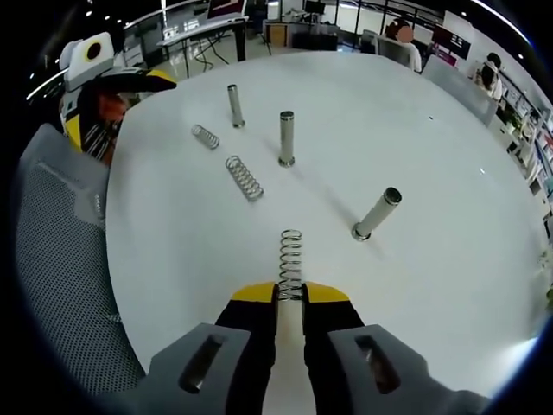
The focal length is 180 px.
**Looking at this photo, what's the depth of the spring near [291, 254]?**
135 mm

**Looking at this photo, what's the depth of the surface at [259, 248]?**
138 mm

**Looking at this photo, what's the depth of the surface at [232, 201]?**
161 mm

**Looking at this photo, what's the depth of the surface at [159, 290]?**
115 mm

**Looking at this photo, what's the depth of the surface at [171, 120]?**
249 mm

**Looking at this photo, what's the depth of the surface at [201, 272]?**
126 mm

